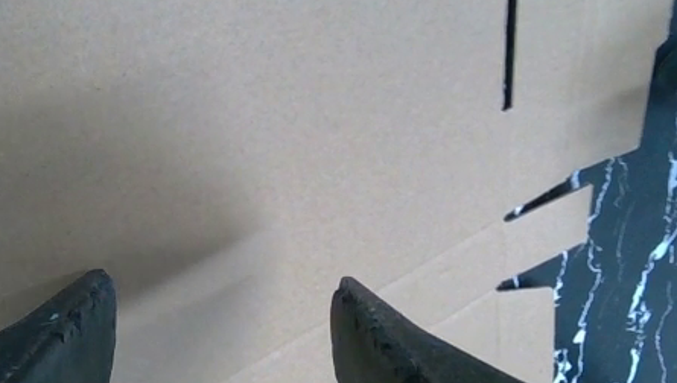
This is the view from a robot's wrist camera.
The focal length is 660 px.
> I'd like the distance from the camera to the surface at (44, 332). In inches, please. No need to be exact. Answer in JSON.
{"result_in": 4}
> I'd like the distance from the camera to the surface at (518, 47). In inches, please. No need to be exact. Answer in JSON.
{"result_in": 8}
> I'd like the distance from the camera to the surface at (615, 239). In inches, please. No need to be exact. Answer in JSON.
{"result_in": 12}
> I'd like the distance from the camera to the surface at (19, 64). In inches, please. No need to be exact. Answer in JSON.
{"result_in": 5}
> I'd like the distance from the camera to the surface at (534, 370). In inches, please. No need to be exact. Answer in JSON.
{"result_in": 11}
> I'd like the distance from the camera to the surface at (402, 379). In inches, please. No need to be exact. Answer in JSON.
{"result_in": 4}
